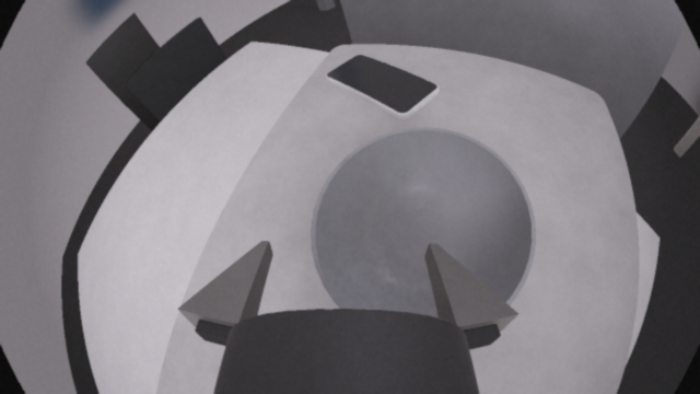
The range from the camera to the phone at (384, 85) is 9.9 inches.
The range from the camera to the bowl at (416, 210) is 7.1 inches.
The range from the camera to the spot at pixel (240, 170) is 10.1 inches.
